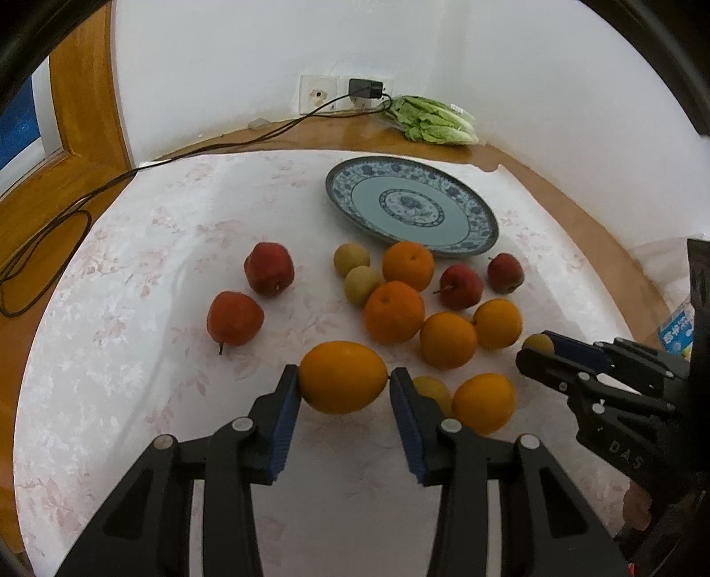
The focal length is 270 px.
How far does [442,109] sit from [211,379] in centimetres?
58.0

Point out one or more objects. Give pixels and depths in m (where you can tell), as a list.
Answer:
- white cloth [133, 311]: 0.150 m
- small greenish-brown fruit [433, 391]
- counter [577, 213]

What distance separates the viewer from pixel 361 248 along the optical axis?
18.2cm

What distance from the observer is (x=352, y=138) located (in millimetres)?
391

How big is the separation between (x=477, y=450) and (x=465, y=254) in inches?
6.59

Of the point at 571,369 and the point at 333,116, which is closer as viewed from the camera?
the point at 571,369

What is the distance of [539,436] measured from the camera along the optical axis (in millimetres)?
128

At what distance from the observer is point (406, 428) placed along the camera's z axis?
87 mm

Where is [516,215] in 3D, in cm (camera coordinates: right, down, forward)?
(22.6, -11.3, 28.9)

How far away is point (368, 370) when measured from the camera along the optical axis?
10.5cm

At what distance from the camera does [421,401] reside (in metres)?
0.09

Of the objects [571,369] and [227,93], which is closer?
[571,369]

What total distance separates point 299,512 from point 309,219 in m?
0.21

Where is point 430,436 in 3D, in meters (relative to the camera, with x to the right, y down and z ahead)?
(0.027, 0.041, 0.073)

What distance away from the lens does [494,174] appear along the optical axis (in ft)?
1.24

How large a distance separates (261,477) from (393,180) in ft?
0.98

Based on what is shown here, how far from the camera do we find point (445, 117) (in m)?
0.42

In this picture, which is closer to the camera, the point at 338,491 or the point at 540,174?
the point at 338,491
